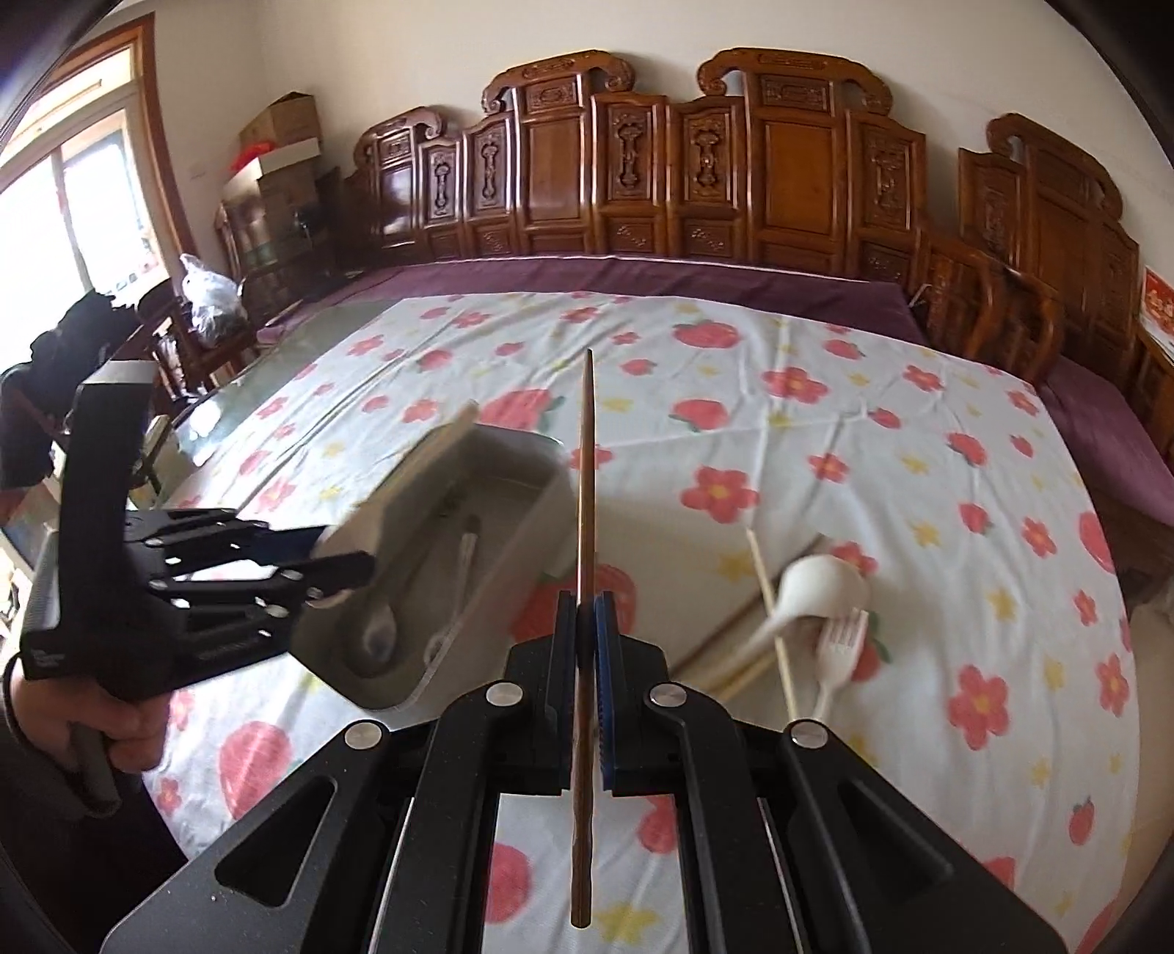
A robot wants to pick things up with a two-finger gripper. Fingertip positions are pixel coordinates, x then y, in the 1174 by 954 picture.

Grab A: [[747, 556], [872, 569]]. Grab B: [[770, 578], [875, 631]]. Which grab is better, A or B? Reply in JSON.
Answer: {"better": "B", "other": "slips"}

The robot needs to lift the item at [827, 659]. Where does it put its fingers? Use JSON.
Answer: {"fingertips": [[745, 609], [879, 618]]}

